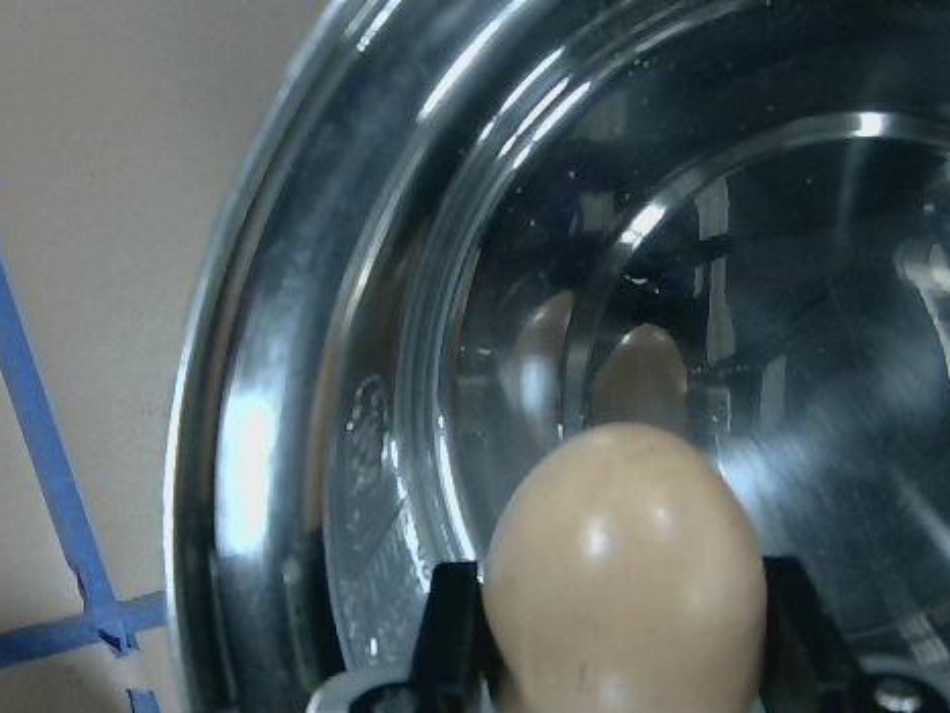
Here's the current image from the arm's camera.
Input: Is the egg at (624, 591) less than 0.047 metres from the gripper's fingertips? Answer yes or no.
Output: Yes
